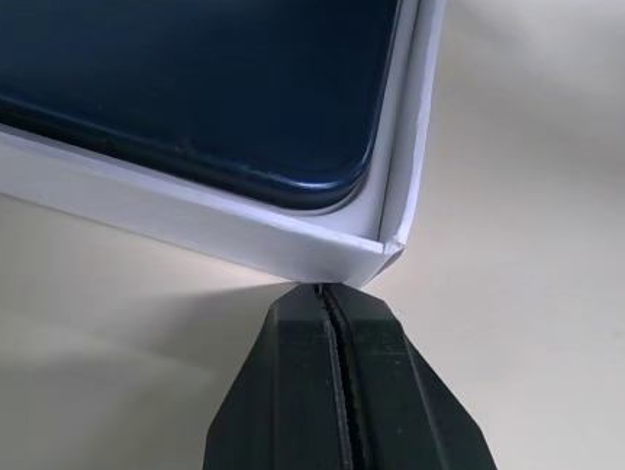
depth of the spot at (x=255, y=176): 93 mm
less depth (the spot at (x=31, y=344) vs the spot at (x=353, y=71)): the spot at (x=31, y=344)
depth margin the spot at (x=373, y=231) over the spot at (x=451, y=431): 36 mm
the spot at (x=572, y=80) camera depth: 157 mm
